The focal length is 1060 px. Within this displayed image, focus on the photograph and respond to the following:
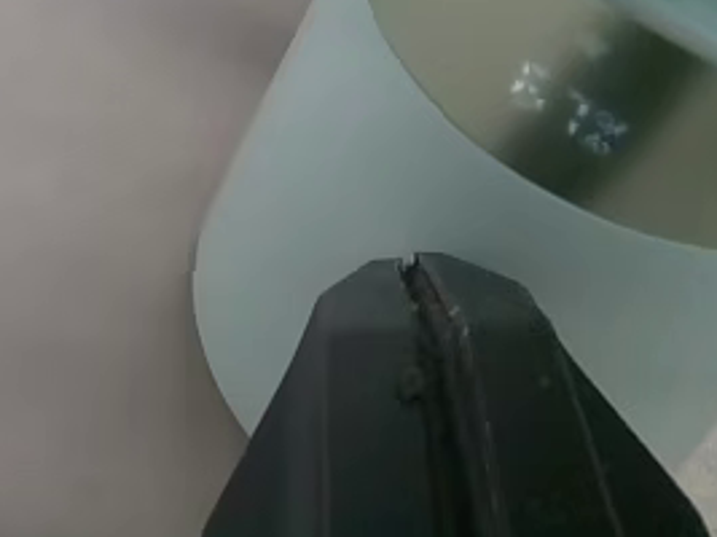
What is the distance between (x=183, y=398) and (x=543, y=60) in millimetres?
72

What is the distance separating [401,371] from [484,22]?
1.39 inches

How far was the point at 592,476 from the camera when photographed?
66 mm

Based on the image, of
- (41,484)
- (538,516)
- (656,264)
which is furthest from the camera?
(41,484)

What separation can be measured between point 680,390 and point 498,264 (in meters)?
0.029

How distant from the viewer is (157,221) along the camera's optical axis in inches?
6.12

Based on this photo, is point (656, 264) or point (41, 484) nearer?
point (656, 264)

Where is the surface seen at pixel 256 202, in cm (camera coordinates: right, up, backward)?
(-1.3, 0.8, -13.0)

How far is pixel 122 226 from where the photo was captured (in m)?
0.154

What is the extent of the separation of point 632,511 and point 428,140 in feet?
0.148

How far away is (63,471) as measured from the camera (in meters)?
0.130

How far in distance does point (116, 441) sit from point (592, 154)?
0.239 feet

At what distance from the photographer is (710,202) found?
9.4 cm

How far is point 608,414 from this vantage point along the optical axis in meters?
0.072

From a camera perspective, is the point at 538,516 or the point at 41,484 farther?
the point at 41,484

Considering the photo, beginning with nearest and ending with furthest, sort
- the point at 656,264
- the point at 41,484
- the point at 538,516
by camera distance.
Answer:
the point at 538,516 < the point at 656,264 < the point at 41,484

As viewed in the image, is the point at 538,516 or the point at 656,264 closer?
the point at 538,516

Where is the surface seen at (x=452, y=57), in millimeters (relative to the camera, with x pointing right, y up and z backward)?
(9, 19, -96)

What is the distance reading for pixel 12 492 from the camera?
0.126 metres

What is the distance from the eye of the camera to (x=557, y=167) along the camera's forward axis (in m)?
0.094

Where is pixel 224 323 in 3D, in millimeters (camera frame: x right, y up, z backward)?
(-17, -7, -138)

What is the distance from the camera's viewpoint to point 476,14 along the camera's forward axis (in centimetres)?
9.4
